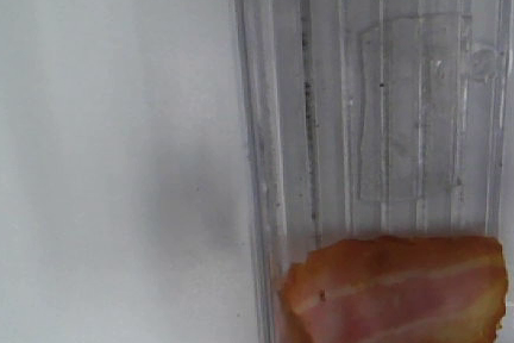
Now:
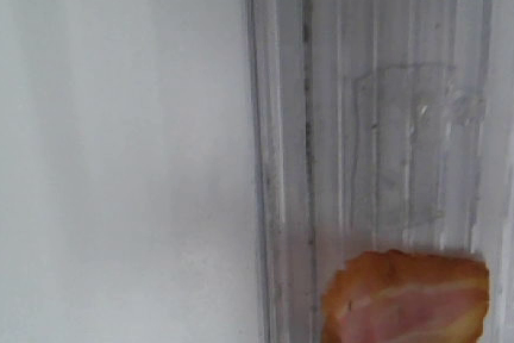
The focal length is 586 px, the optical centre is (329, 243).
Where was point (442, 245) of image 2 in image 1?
[460, 217]
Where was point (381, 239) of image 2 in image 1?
[392, 212]
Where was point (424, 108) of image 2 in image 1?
[437, 64]
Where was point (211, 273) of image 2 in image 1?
[207, 252]
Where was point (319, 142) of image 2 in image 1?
[321, 104]
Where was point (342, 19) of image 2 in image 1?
out of view
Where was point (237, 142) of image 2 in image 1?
[231, 106]
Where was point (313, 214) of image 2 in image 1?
[317, 186]
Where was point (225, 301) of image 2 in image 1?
[224, 283]
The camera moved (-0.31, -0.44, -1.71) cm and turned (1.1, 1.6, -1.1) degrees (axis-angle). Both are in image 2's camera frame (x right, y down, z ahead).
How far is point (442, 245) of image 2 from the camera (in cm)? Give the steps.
In image 1: (460, 217)
Lens distortion: small
With the camera's turn undone = (460, 217) rotated by (-1.1, -1.6, 1.1) degrees = (443, 231)
Disparity in y = 231 − 245 = -14 px
Pixels from centre = 231 − 243 = -12 px
Depth = (focal length × move down − pixels from centre × move ahead) / disparity = (586 × (-0.44) − (-12) × (-1.71)) / (-14) = (-257.84 − 20.52) / (-14) = -278.36 / (-14) = 19.9 cm
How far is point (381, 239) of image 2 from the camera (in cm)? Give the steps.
In image 1: (392, 212)
Lens distortion: small
With the camera's turn undone = (392, 212) rotated by (-1.1, -1.6, 1.1) degrees = (376, 224)
Disparity in y = 224 − 239 = -15 px
Pixels from centre = 224 − 243 = -19 px
Depth = (focal length × move down − pixels from centre × move ahead) / disparity = (586 × (-0.44) − (-19) × (-1.71)) / (-15) = (-257.84 − 32.49) / (-15) = -290.33 / (-15) = 19.4 cm
